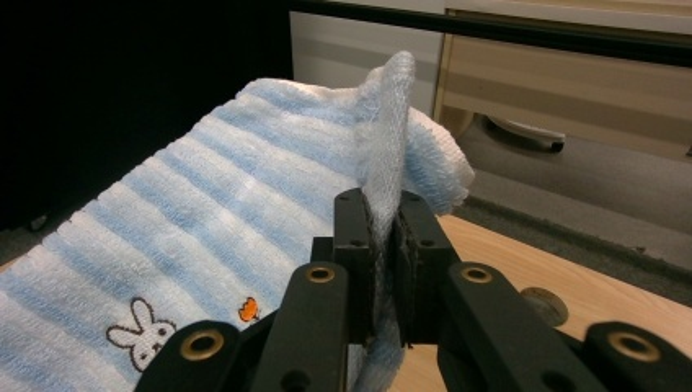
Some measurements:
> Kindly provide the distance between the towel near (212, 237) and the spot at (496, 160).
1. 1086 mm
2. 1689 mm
2
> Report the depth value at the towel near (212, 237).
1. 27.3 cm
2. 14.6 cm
2
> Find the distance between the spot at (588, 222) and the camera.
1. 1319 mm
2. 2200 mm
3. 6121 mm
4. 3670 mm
1
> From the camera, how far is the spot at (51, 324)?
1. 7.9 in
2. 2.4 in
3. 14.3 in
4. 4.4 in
4
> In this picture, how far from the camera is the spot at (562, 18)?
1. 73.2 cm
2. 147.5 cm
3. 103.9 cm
3
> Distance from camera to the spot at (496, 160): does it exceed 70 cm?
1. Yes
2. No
1
